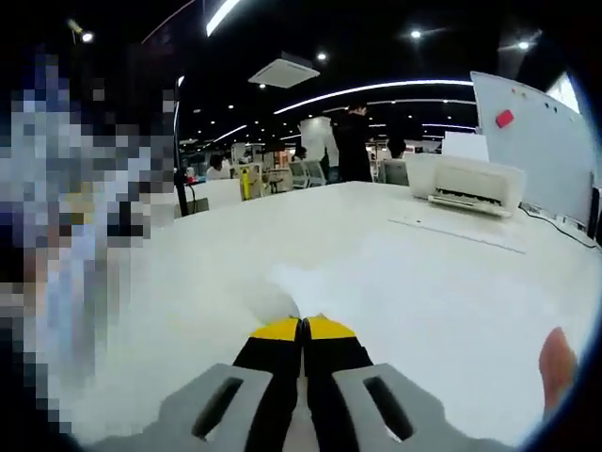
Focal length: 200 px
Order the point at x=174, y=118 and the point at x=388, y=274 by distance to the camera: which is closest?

The point at x=388, y=274

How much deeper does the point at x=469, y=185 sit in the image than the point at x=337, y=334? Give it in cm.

Approx. 34.8 centimeters

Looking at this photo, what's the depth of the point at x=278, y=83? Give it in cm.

Approx. 288.5 centimeters

